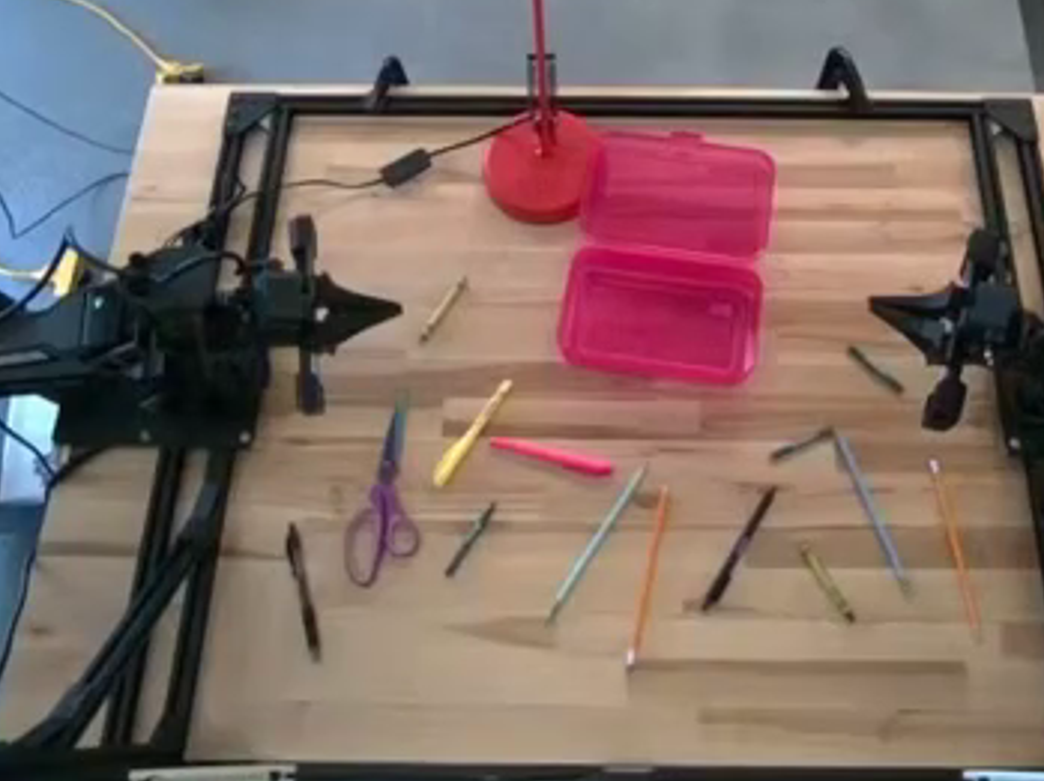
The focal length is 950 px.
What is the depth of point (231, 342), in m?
0.854
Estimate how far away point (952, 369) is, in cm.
86.1
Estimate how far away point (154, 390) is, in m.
0.913
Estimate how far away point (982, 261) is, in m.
0.878
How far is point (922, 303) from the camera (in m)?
0.891
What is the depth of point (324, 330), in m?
0.870
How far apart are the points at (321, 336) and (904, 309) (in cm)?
54.2
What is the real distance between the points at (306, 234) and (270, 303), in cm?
9.6
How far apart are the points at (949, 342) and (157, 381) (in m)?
0.742
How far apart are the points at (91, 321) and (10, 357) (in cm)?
8.8
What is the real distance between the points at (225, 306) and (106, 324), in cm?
9.8
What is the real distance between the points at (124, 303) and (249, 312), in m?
0.107
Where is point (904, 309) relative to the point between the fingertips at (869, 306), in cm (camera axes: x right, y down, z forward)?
3.0, 0.2, -1.5
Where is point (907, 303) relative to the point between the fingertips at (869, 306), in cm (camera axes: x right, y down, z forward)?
3.2, -0.4, -1.7
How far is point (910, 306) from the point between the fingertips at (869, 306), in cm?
3.9
